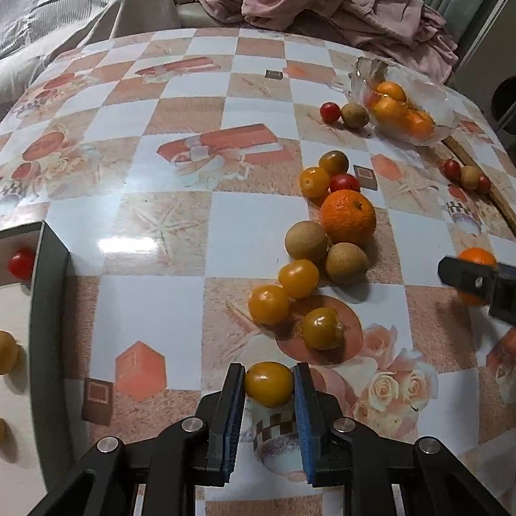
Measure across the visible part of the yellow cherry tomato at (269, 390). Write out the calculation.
Real size ≈ 2.0 cm
Opposite edges: (269, 361), (269, 408)
Size in pixels = 408 − 361 = 47 px
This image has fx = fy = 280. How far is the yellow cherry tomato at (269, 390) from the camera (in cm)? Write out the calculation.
Distance from the camera = focal length × real size / size in pixels = 280 × 2.0 / 47 = 11.9 cm
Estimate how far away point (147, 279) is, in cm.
15.2
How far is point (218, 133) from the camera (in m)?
0.197
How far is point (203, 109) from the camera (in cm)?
20.6
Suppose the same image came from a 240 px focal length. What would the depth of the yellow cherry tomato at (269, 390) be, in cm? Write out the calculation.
Distance from the camera = focal length × real size / size in pixels = 240 × 2.0 / 47 = 10.2 cm
